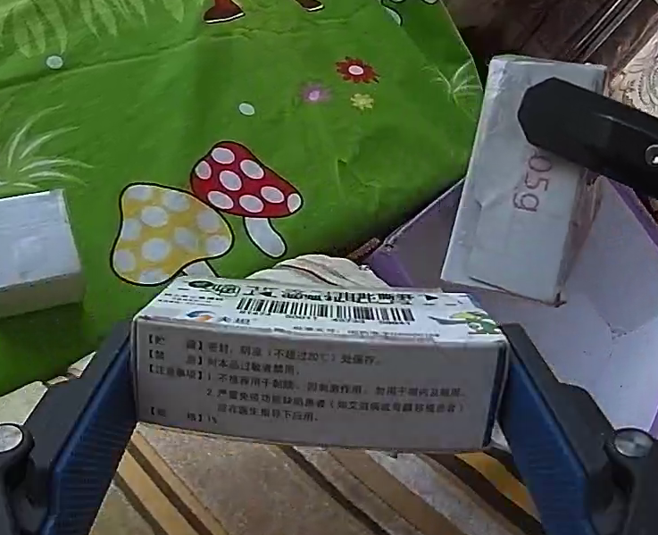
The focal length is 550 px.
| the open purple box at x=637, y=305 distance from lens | 51.7cm |
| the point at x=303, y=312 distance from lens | 10.9cm |
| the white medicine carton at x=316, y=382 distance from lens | 9.9cm |
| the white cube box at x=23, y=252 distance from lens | 19.1cm |
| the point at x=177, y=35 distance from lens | 32.5cm |
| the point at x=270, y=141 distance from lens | 32.0cm |
